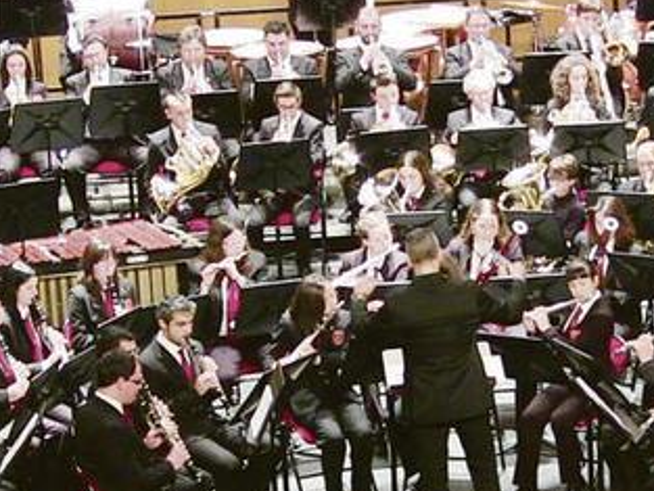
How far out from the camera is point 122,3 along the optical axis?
1494 cm

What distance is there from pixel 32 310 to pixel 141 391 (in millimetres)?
1490

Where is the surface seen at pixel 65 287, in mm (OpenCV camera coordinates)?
(-1425, 228, 12293)

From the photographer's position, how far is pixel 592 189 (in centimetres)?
1340

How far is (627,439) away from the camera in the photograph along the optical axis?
981 centimetres

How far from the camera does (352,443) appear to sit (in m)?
10.3

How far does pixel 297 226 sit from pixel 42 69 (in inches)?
208

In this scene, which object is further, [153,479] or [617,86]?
[617,86]

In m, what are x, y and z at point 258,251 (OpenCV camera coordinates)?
(-0.37, 0.03, 12.16)

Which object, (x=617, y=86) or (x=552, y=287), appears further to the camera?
(x=617, y=86)

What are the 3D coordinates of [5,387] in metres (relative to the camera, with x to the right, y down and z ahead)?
(-1.48, 0.65, 10.39)

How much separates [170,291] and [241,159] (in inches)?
33.1

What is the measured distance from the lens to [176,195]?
43.2ft

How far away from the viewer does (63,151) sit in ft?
45.4

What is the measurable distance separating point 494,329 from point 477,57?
4.22 meters

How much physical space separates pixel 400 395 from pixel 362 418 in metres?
0.21

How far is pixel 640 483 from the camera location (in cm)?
1002

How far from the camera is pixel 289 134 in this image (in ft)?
43.2

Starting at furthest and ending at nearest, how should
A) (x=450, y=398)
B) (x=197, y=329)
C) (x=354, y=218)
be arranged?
(x=354, y=218)
(x=197, y=329)
(x=450, y=398)

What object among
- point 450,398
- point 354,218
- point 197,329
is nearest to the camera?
point 450,398

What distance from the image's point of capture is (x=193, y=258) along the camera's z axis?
12445mm

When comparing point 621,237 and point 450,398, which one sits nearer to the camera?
point 450,398

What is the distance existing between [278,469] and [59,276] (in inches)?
94.2
